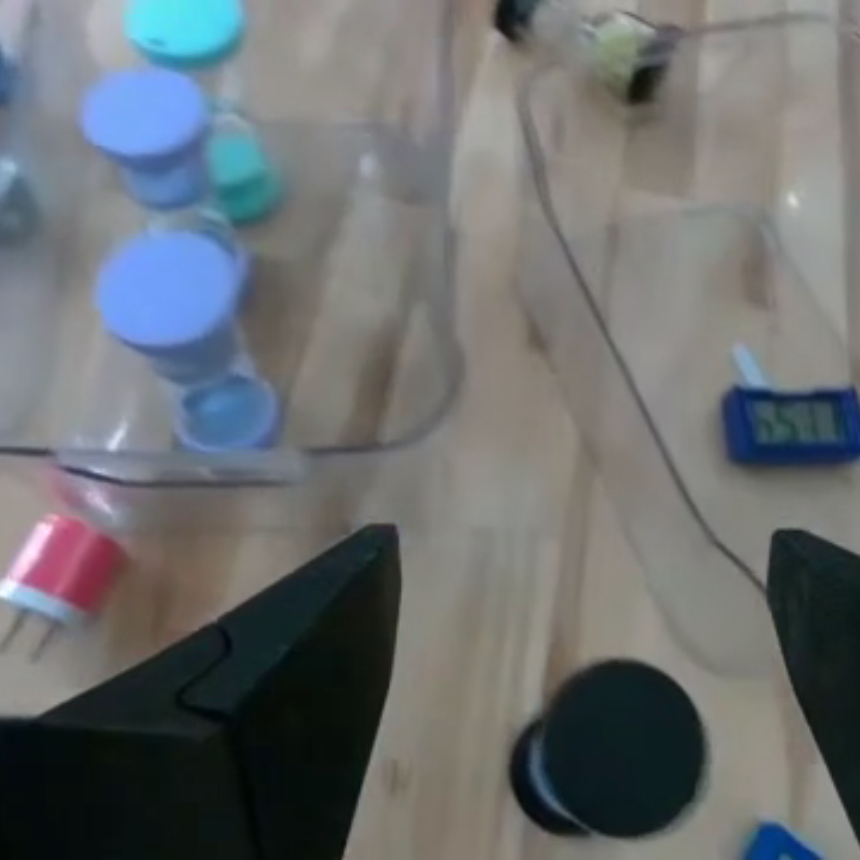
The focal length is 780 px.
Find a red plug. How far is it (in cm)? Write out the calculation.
Location: (58, 574)
Endpoints: (13, 565), (91, 616)
Apparent size = sqrt((91 - 13)**2 + (616 - 565)**2) = 93 px
True size ~ 3.3 cm
Depth = focal length * true size / apparent size = 780 * 3.3 / 93 = 27.7 cm
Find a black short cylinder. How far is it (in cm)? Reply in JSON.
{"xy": [612, 746], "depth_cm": 20.8}
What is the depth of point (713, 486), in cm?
35.4
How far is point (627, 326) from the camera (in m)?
0.387
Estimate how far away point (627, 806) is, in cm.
20.2
